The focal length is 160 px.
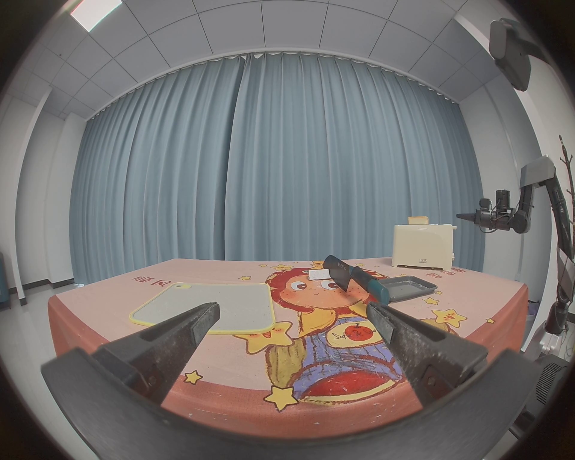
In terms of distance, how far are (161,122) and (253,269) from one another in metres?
1.789

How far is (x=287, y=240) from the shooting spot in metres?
1.161

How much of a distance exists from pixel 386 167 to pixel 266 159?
1.028m

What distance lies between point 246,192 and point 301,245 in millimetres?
571

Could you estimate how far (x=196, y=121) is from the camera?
3.670 feet

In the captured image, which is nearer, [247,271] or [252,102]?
[247,271]

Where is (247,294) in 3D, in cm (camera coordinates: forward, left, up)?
(32.7, 8.9, -14.8)

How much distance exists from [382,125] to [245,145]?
1277 millimetres

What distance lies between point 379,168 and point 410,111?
0.966 m

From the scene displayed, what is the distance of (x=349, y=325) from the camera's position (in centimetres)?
20.6

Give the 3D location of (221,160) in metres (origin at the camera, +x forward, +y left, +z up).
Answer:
(1.119, 0.519, 0.543)

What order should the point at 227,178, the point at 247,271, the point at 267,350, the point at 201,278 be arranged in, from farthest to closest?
the point at 227,178, the point at 247,271, the point at 201,278, the point at 267,350

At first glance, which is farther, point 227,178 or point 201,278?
point 227,178

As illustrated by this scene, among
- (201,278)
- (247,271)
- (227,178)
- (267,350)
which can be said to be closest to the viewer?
(267,350)

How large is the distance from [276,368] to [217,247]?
43.82 inches

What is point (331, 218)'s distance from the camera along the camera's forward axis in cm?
116.5

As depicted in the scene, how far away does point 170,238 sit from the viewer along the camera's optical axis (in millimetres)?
1130

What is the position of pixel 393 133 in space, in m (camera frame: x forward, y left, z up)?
(1.176, -1.024, 0.915)

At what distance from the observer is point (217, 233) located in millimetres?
1119

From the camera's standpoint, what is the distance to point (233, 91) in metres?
1.121

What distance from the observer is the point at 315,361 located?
14.2 centimetres

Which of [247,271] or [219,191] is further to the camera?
[219,191]

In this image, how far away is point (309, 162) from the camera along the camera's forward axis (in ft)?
3.818
